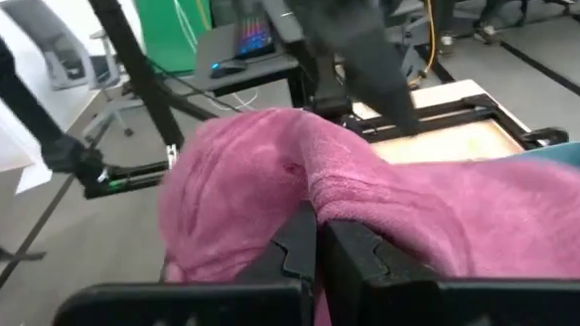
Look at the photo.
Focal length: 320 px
1. How far from the camera would you say the point at <106, 276> is?
1.71 meters
2. Estimate the true distance between the point at <304, 69> and the spot located at <333, 193>.
1.04 meters
3. Check: the point at <73, 78> nearer than 5 meters to camera?
yes
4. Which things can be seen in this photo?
A pink cloth, black gripper jaws, an office chair, a keyboard with coloured lights, a mouse, cables and black metal frames are in view.
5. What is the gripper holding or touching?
A pink cloth
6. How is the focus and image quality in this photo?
Slightly blurry, with a bright, washed-out left edge
7. What depth would a depth sensor at the camera report for the spot located at <333, 193>?
0.09 meters
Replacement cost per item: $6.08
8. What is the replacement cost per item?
The replacement cost is $6.08 per item.
